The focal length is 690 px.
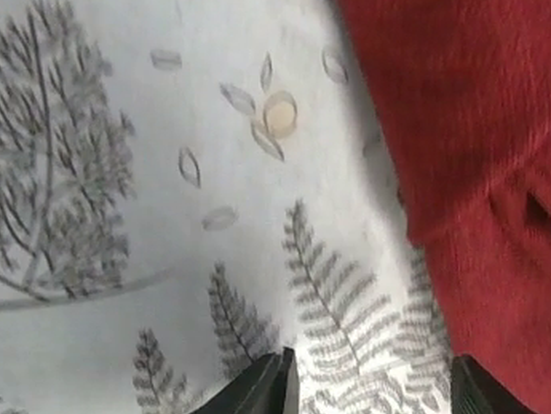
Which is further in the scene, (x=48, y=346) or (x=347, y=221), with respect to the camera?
(x=347, y=221)

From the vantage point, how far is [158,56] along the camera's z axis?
0.110 m

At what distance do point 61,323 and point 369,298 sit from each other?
2.85 inches

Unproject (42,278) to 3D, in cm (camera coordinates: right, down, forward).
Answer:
(-3.5, 1.1, 11.2)

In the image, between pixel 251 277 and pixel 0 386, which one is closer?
pixel 0 386

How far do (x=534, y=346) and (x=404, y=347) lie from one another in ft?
0.126

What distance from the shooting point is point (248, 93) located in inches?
4.77

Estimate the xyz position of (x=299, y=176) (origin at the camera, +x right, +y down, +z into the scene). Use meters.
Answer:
(0.005, -0.006, 0.135)

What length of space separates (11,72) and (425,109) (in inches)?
2.53

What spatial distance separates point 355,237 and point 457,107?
44 millimetres

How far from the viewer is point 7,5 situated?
0.096 meters

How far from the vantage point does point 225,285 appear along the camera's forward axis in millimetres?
134

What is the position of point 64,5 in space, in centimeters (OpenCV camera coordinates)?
(-2.7, -2.7, 10.0)

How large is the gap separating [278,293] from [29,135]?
60mm

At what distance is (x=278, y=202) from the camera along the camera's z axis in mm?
134

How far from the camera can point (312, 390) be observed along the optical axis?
162mm

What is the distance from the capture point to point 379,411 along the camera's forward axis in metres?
0.182

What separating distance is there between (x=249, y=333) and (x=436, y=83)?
0.063 metres

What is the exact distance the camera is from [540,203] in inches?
5.96

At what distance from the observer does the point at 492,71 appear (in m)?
0.111

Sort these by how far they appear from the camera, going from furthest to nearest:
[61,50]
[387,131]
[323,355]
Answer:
1. [323,355]
2. [387,131]
3. [61,50]

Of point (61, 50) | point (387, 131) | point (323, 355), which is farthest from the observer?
point (323, 355)
